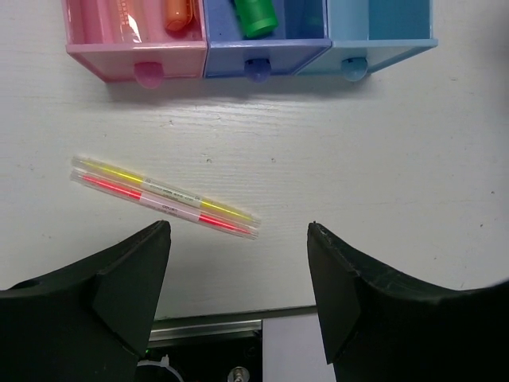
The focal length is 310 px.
How far from the tips of my gripper is the dark blue bin at pixel (274, 59) in mm? Just the number.
126
I want to know how far the pink bin at pixel (165, 55) is from the camera. Give it in mm. Just the number.
182
What's the horizontal offset of the pink bin at pixel (165, 55) from the tool tip in this view in mm? Just the number. Positive means right.
-44
sideways offset the frosted-capped orange marker at pixel (179, 12) vs gripper
Give it in mm. Just the number. Count right as positive.
-44
